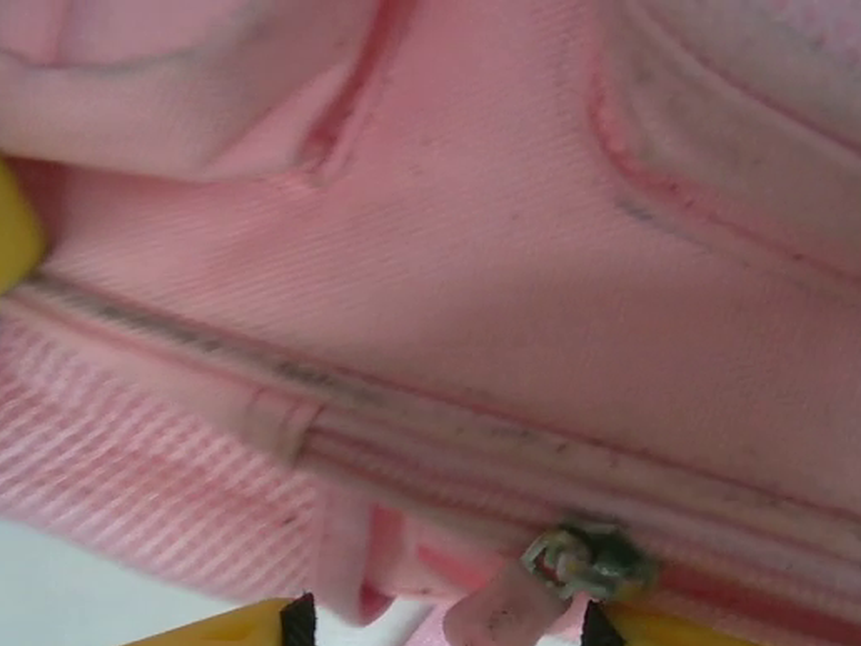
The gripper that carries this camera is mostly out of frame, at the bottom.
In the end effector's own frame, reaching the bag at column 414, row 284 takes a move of 0.5cm to the left, 4.9cm up and 0.9cm forward.
